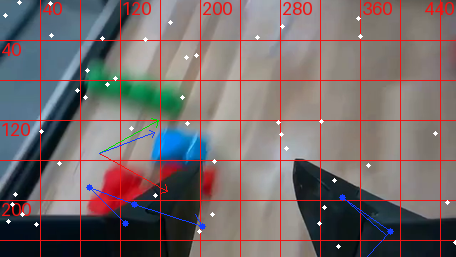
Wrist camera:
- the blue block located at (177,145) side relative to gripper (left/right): Left
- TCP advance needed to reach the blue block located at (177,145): 0.127 m
